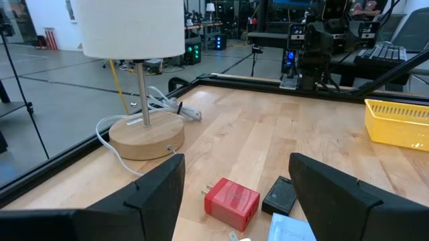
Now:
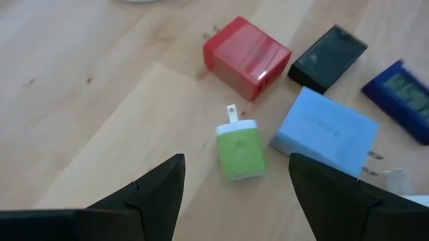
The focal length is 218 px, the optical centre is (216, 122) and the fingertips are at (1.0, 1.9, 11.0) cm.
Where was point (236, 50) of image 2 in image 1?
[225, 197]
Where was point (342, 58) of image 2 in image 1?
[291, 193]
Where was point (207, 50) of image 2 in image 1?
[207, 200]
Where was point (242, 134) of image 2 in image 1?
out of view
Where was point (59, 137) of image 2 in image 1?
out of view
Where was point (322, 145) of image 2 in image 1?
out of view
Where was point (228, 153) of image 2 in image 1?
out of view
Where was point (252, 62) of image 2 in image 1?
[237, 203]
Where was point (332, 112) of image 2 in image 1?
[295, 224]
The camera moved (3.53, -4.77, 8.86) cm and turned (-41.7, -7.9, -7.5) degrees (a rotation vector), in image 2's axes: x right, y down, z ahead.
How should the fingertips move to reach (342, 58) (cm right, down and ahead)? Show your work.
Match in image 1: (291, 193)
Lens distortion: small, but the point shifts too little to triangulate reliably
Estimated depth ≈ 17.6 cm
Right of the camera = (x - centre x) * depth / focal length = (342 - 216) * 17.6 / 218 = 10.2 cm
Down from the camera = (y - centre y) * depth / focal length = (58 - 122) * 17.6 / 218 = -5.2 cm
Offset = (right, down, depth) - fingertips = (10.2, -5.2, 17.6) - (1.0, 1.9, 11.0) = (9.2, -7.1, 6.6) cm
Between the fingers? no
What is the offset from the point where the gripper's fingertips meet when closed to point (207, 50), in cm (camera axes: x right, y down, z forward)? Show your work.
Match in image 1: (207, 200)
Lens distortion: small
With the camera's turn undone = (207, 200) rotated by (41.7, 7.9, 7.5) degrees = (239, 34)
Disparity in x = 239 - 207 = 32 px
Pixels from centre = 239 - 216 = 23 px
Depth = (focal length * move right - pixels from centre * move ahead) / disparity = (218 * 3.53 - 23 * 8.86) / 32 = (769.54 - 203.78) / 32 = 565.76 / 32 = 17.7 cm
Right of the camera = (x - centre x) * depth / focal length = (207 - 216) * 17.7 / 218 = -0.7 cm
Down from the camera = (y - centre y) * depth / focal length = (50 - 122) * 17.7 / 218 = -5.8 cm
Offset = (right, down, depth) - fingertips = (-0.7, -5.8, 17.7) - (1.0, 1.9, 11.0) = (-1.7, -7.7, 6.7) cm
Between the fingers? no
